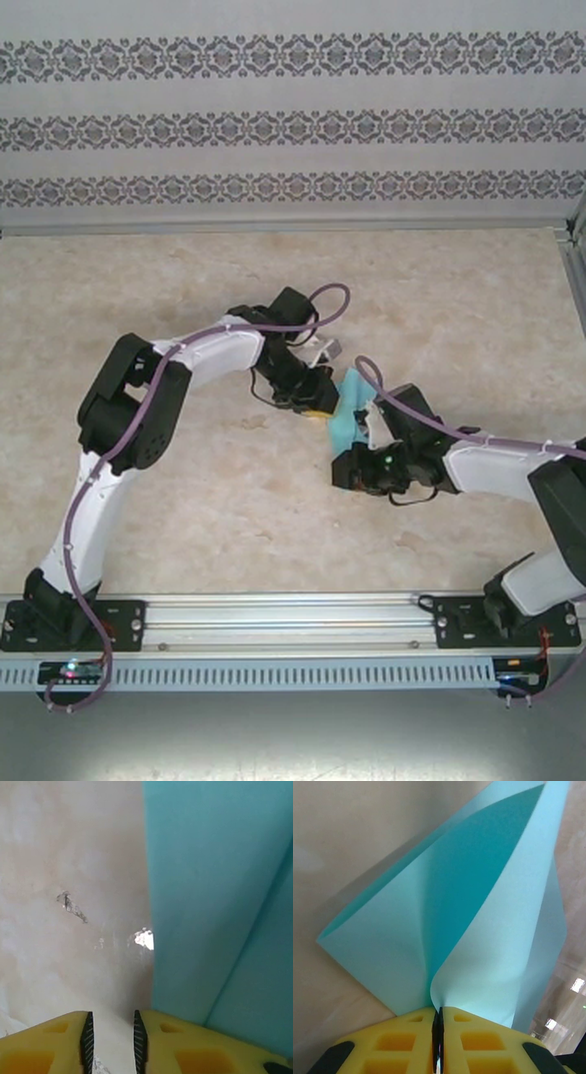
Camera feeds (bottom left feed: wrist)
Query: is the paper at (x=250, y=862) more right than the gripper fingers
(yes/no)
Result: yes
